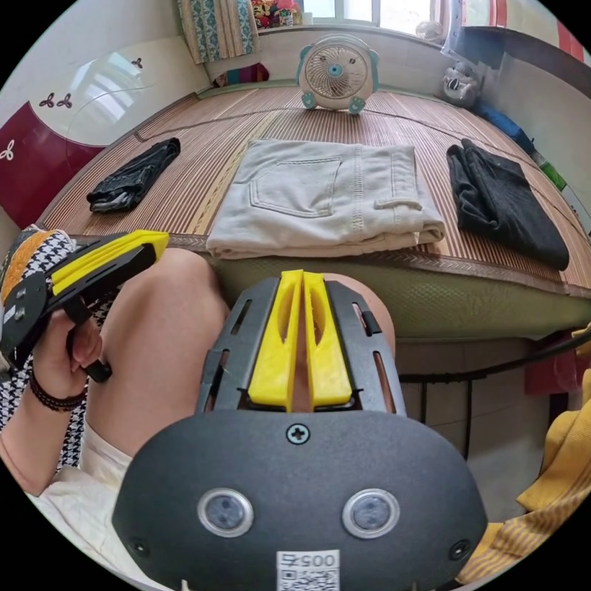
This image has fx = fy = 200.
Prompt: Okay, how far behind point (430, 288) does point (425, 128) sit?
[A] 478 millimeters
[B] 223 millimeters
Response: B

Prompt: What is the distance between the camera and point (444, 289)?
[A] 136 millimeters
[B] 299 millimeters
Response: B

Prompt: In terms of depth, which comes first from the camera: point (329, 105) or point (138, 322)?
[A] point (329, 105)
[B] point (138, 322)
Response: B

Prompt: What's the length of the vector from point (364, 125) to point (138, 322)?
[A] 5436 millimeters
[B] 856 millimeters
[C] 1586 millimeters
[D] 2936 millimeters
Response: B

